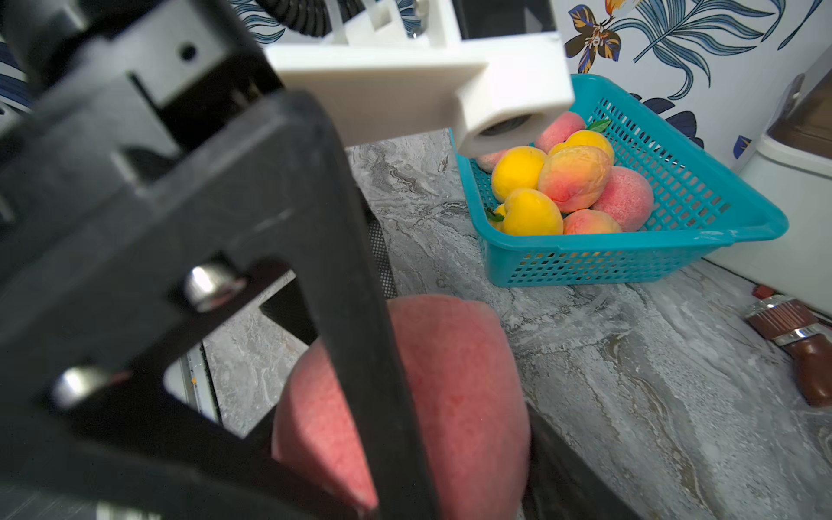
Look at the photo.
Distance the end effector must still advance to draw even with the basket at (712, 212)?

0.215 m

Do we move right or left to line up with the basket?

right

